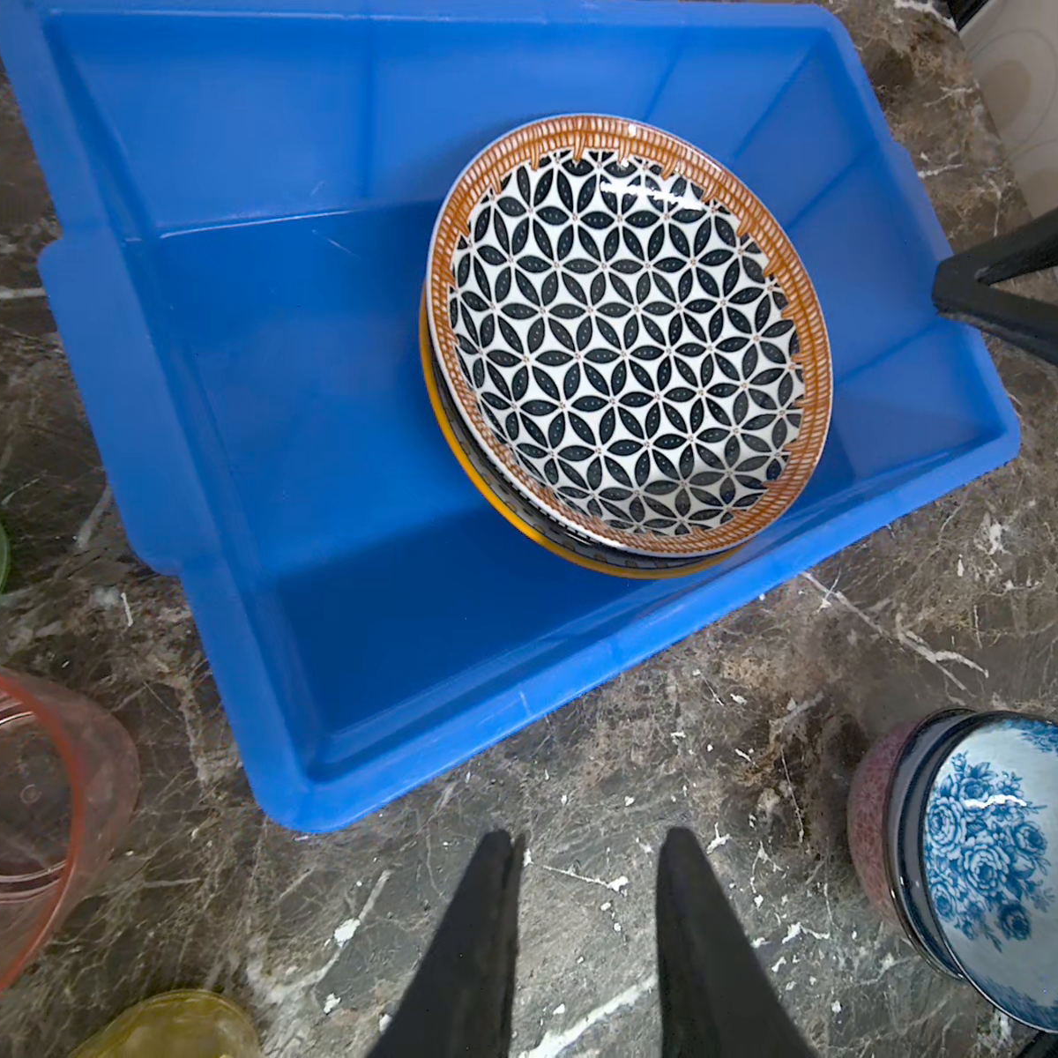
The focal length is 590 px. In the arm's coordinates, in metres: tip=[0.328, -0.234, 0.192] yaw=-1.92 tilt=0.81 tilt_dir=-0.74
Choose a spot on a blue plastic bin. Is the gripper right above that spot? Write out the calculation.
Blue plastic bin: at (255, 141)
Spot straight below the gripper: (423, 766)
Error right in the image ≈ -0.087 m
Error up in the image ≈ 0.226 m
Image right, in the arm's axes = (cos(yaw), sin(yaw)) = (cos(-1.92), sin(-1.92)) = (-0.342, -0.940)
Image up, in the arm's axes = (-sin(yaw), cos(yaw)) = (0.940, -0.342)
Move = error right × image right + error up × image up = -0.087 × (-0.342, -0.940) + 0.226 × (0.940, -0.342) = (0.242, 0.004) m
Goal = tip + move = (0.328, -0.234) + (0.242, 0.004) = (0.570, -0.230) m
Length of the move = √(0.242² + 0.004²) = 0.242 m
Lined up (within 0.02 m)? 0.242 ≥ 0.02, so no
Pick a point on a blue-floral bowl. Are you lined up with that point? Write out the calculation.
Blue-floral bowl: at (1043, 875)
Spot straight below the gripper: (423, 766)
Error right in the image ≈ 0.296 m
Error up in the image ≈ -0.055 m
Image right, in the arm's axes = (cos(yaw), sin(yaw)) = (cos(-1.92), sin(-1.92)) = (-0.342, -0.940)
Image up, in the arm's axes = (-sin(yaw), cos(yaw)) = (0.940, -0.342)
Move = error right × image right + error up × image up = 0.296 × (-0.342, -0.940) + (-0.055) × (0.940, -0.342) = (-0.153, -0.259) m
Goal = tip + move = (0.328, -0.234) + (-0.153, -0.259) = (0.175, -0.493) m
Length of the move = √((-0.153)² + (-0.259)²) = 0.301 m
Lined up (within 0.02 m)? 0.301 ≥ 0.02, so no
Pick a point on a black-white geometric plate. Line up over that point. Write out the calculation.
Black-white geometric plate: at (625, 317)
Spot straight below the gripper: (423, 766)
Error right in the image ≈ 0.084 m
Error up in the image ≈ 0.203 m
Image right, in the arm's axes = (cos(yaw), sin(yaw)) = (cos(-1.92), sin(-1.92)) = (-0.342, -0.940)
Image up, in the arm's axes = (-sin(yaw), cos(yaw)) = (0.940, -0.342)
Move = error right × image right + error up × image up = 0.084 × (-0.342, -0.940) + 0.203 × (0.940, -0.342) = (0.162, -0.148) m
Goal = tip + move = (0.328, -0.234) + (0.162, -0.148) = (0.490, -0.382) m
Length of the move = √(0.162² + (-0.148)²) = 0.219 m
Already lined up (within 0.02 m)? 0.219 ≥ 0.02, so no
